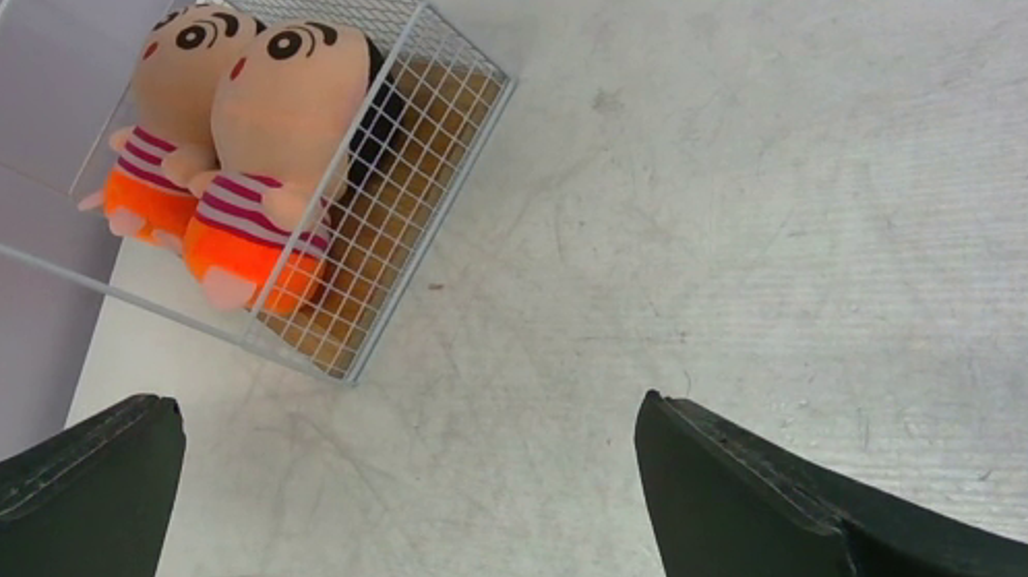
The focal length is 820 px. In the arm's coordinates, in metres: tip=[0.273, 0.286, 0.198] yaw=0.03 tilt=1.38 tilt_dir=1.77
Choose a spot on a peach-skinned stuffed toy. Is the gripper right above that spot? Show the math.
Peach-skinned stuffed toy: at (145, 199)
Spot straight below the gripper: (788, 540)
Gap right in the image ≈ -0.345 m
Gap up in the image ≈ 0.251 m
Image right, in the arm's axes = (cos(yaw), sin(yaw)) = (cos(0.03), sin(0.03)) = (1.000, 0.030)
Image up, in the arm's axes = (-sin(yaw), cos(yaw)) = (-0.030, 1.000)
Move = gap right × image right + gap up × image up = -0.345 × (1.000, 0.030) + 0.251 × (-0.030, 1.000) = (-0.353, 0.241) m
Target = tip + move = (0.273, 0.286) + (-0.353, 0.241) = (-0.080, 0.527) m
Distance to move = √((-0.353)² + 0.241²) = 0.427 m
Lined up (within 0.02 m)? 0.427 ≥ 0.02, so no
